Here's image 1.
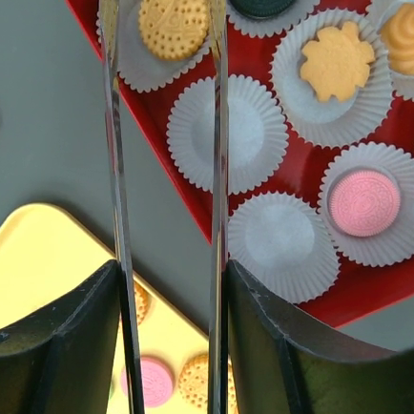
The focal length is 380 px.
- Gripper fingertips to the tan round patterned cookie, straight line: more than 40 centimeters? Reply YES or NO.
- NO.
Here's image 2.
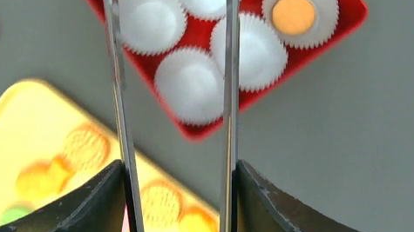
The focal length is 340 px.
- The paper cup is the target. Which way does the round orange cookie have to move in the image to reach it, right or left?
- Left.
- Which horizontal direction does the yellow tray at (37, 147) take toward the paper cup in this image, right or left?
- Right.
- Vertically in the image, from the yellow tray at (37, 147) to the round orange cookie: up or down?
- Up.
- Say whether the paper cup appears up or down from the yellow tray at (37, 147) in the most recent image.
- Up.
